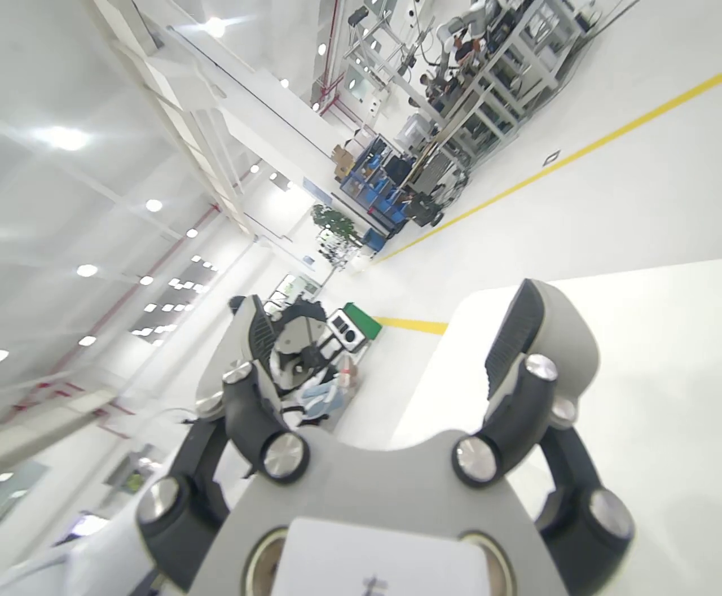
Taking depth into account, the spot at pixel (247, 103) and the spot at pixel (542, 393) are 19.8 feet apart.
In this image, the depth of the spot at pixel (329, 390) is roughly 7.4 feet.
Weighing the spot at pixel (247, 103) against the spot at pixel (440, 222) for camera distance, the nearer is the spot at pixel (440, 222).
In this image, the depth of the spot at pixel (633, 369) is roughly 0.8 feet.
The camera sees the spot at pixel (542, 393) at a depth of 0.2 feet.
